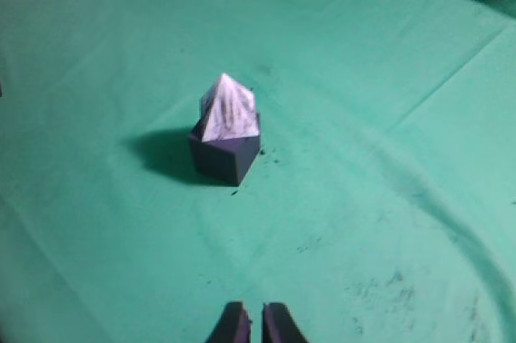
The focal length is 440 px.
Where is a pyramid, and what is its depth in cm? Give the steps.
Pixel: (223, 140)
Opposite edges: (213, 177), (242, 86)
Size in the image = sqrt((242 - 213)^2 + (177 - 86)^2) = 96 px
Physical size ≈ 10.9 cm
Distance from the camera = focal length * physical size / size in the image = 440 * 10.9 / 96 = 50.0 cm
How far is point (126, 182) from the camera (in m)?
0.52
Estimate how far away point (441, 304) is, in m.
0.42
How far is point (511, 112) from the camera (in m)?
0.55
